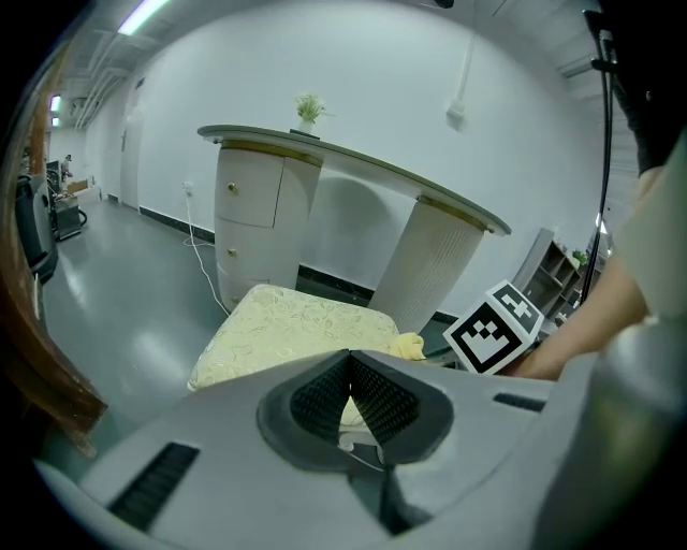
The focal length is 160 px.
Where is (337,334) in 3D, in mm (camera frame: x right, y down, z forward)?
(-14, 111, 277)

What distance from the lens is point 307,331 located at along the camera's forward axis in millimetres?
262

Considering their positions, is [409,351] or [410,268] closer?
[409,351]

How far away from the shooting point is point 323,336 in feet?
0.86

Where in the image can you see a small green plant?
(309, 109)

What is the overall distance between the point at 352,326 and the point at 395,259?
15.98 inches

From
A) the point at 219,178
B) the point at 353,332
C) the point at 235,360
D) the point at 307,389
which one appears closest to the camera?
the point at 307,389

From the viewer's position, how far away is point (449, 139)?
0.67m

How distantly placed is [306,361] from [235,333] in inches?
7.63

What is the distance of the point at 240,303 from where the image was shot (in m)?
0.28

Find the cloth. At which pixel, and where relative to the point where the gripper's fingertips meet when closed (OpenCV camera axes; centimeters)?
[408, 345], offset (10.1, 7.2, 14.3)

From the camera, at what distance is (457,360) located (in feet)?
0.46

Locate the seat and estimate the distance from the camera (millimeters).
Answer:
(291, 328), 257 millimeters

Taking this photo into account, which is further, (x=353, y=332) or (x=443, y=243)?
(x=443, y=243)

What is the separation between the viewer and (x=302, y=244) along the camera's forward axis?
2.291 feet

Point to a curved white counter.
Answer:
(354,162)

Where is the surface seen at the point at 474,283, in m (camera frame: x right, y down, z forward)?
(1.001, 0.082, 1.048)

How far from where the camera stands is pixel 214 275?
2.730 ft

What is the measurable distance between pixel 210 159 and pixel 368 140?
3.773 feet

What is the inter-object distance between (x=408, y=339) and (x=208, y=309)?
869mm

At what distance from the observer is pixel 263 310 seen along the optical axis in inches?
10.55
